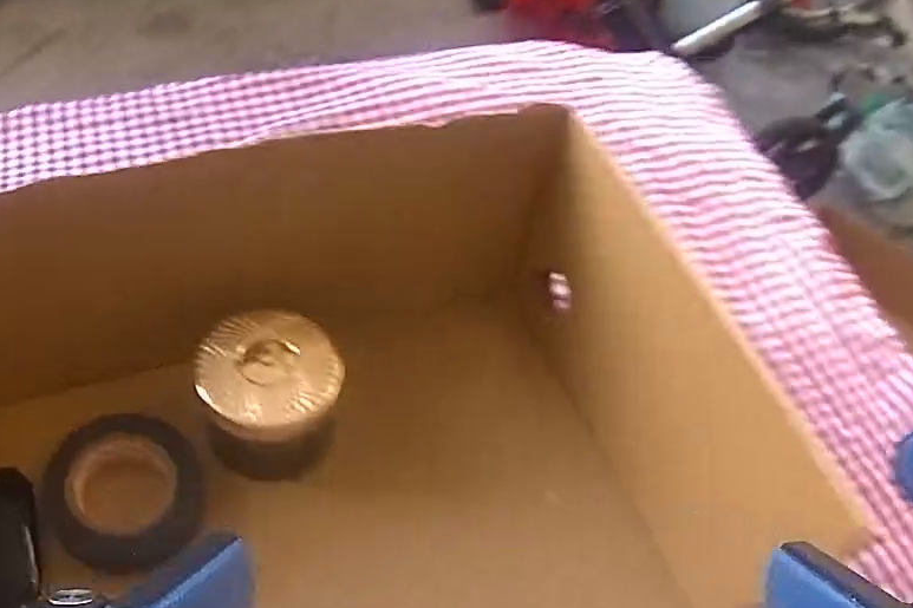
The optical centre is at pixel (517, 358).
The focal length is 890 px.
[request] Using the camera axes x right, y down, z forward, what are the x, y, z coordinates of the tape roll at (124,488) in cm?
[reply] (-14.6, 5.4, 31.1)
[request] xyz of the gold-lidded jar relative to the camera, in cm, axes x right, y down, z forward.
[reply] (-8.9, 0.9, 31.8)
